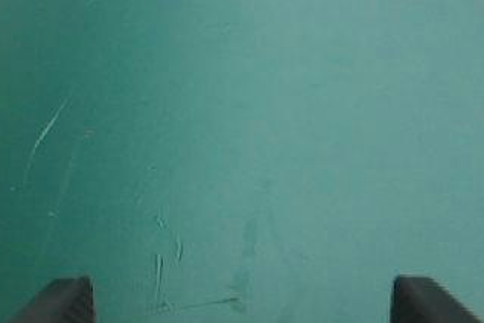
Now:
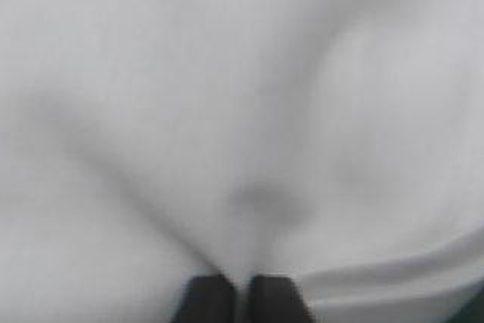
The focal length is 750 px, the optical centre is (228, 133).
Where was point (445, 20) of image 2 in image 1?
out of view
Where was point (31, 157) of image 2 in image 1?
out of view
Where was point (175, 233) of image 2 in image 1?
out of view
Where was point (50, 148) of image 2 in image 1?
out of view
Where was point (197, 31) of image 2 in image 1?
out of view
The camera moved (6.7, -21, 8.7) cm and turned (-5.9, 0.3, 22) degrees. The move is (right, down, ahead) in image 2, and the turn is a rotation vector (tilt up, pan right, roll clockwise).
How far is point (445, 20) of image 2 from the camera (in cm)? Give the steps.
Same point in image 1: out of view, so can't triangulate
Estimated depth ~ 14.5 cm
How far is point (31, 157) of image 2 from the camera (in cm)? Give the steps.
Same point in image 1: out of view, so can't triangulate
Estimated depth ~ 13.7 cm
